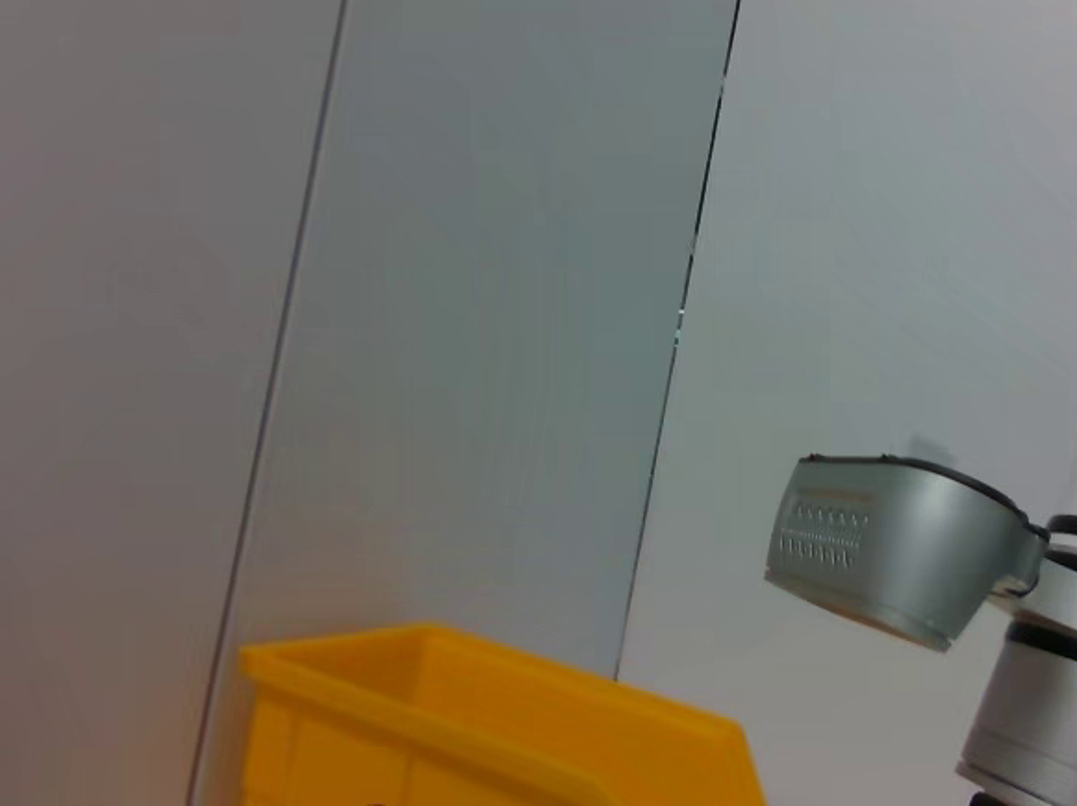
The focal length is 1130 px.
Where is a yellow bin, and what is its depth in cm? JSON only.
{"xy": [418, 714], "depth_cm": 45.8}
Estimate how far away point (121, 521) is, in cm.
44.9
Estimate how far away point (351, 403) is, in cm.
55.5
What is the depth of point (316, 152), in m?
0.510
